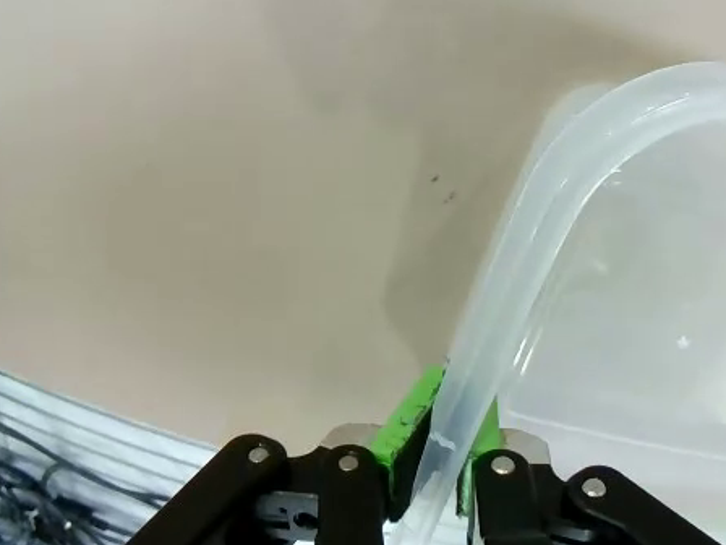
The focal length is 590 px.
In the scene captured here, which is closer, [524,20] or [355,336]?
[524,20]

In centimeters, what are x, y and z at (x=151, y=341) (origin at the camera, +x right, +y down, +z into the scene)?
(-8.5, 2.8, 22.4)

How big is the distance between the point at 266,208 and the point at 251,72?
0.157ft

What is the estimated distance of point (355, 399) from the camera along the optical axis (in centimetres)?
23.7

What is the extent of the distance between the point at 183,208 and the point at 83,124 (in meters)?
0.048

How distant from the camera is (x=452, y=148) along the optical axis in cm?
19.0

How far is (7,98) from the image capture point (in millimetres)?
180

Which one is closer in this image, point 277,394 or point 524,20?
point 524,20

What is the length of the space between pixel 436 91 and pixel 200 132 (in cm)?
8.1

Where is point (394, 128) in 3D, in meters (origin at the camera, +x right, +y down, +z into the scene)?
(0.010, -0.047, 0.190)

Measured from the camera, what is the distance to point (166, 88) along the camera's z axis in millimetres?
185

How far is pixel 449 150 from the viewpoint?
191 millimetres

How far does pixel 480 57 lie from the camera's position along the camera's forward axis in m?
0.172

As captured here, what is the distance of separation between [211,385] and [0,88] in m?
0.143

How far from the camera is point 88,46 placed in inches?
6.94

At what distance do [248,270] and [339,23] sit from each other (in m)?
0.093

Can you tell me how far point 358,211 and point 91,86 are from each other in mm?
105

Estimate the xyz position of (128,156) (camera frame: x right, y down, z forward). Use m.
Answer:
(-0.083, -0.040, 0.194)

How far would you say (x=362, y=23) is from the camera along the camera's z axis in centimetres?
17.2

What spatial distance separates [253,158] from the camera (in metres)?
0.197
